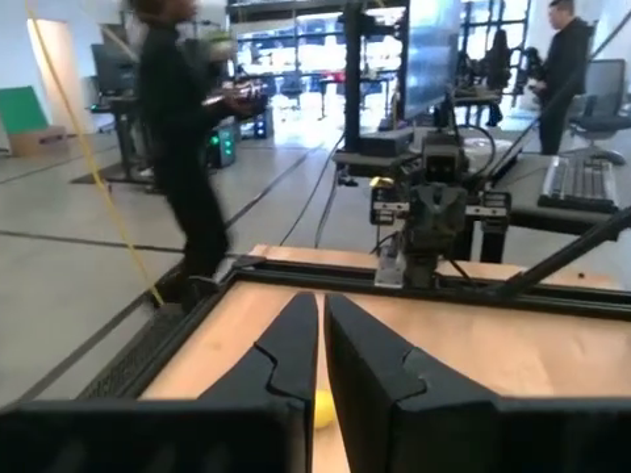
1. Along the direction of approach, how far does the yellow lemon near (325, 415) lie ahead of the tips in centimetres? Roughly is fine. Reply in plain English.
The gripper's remaining advance to be level with the yellow lemon near (325, 415) is 31 cm.
2. Looking at the image, how far left or right of the fingertips is the yellow lemon near (325, 415) in centimetres? Roughly is fine. Reply in plain English.
The side-to-side move that centers the gripper on the yellow lemon near (325, 415) is 4 cm to the right.
3. Am I supposed to move up or down in my camera frame to point at the yellow lemon near (325, 415)? Reply in plain English.
To aim directly at the yellow lemon near (325, 415), the end effector must shift, in its own camera frame, down.
